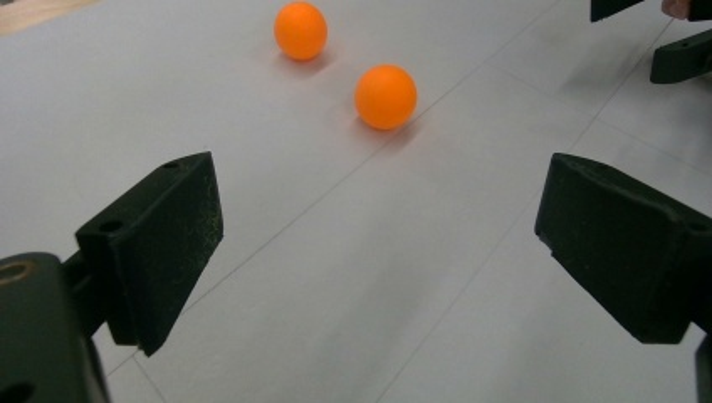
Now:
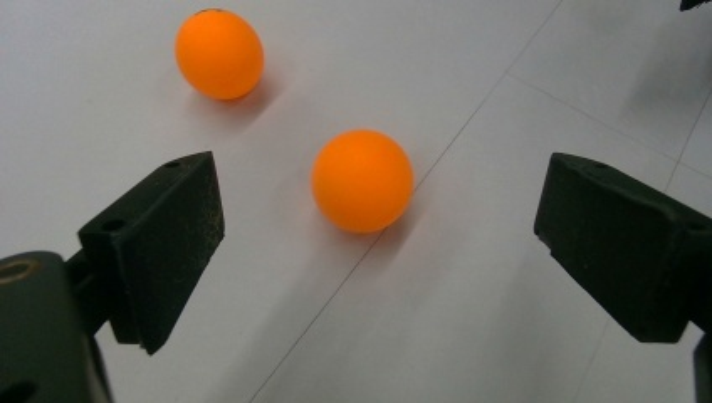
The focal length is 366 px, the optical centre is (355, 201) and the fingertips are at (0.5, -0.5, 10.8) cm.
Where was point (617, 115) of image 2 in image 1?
[556, 90]
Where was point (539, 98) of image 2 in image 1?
[506, 78]
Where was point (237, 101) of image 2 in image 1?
[306, 62]
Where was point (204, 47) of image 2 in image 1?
[293, 20]
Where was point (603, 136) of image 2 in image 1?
[546, 101]
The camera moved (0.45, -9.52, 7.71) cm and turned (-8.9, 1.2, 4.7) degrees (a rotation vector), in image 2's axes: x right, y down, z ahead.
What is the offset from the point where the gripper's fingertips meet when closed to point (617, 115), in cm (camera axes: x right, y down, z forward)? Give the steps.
Same point in image 1: (556, 90)
Lens distortion: small
Without the rotation = (556, 90) rotated by (8.9, -1.2, -4.7) degrees = (546, 9)
Parallax in y = 9 - 115 = -106 px
Pixels from centre = 9 - 201 = -192 px
Depth = (focal length · move down - pixels from centre · move ahead) / parallax = (366 · (-9.52) - (-192) · 7.71) / (-106) = (-3484.32 - (-1480.32)) / (-106) = -2004 / (-106) = 18.9 cm
Right of the camera ≈ 13.7 cm
Down from the camera ≈ -4.5 cm
From the fingertips = (right, down, depth) - fingertips = (13.7, -4.5, 18.9) - (0.5, -0.5, 10.8) = (13.2, -4.0, 8.1) cm
Is that point where the fingertips would close? no
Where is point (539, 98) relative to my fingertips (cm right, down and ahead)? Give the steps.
Same point in image 1: (506, 78)
Lens distortion: small
Without the rotation = (506, 78) rotated by (8.9, -1.2, -4.7) degrees = (494, -1)
Parallax in y = -1 - 98 = -99 px
Pixels from centre = -1 - 201 = -202 px
Depth = (focal length · move down - pixels from centre · move ahead) / parallax = (366 · (-9.52) - (-202) · 7.71) / (-99) = (-3484.32 - (-1557.42)) / (-99) = -1926.9 / (-99) = 19.5 cm
Right of the camera = (x - centre x) · depth / focal length = (539 - 355) · 19.5 / 366 = 9.8 cm
Down from the camera = (y - centre y) · depth / focal length = (98 - 201) · 19.5 / 366 = -5.5 cm
From the fingertips = (right, down, depth) - fingertips = (9.8, -5.5, 19.5) - (0.5, -0.5, 10.8) = (9.3, -5.0, 8.7) cm
Is that point where the fingertips would close? no
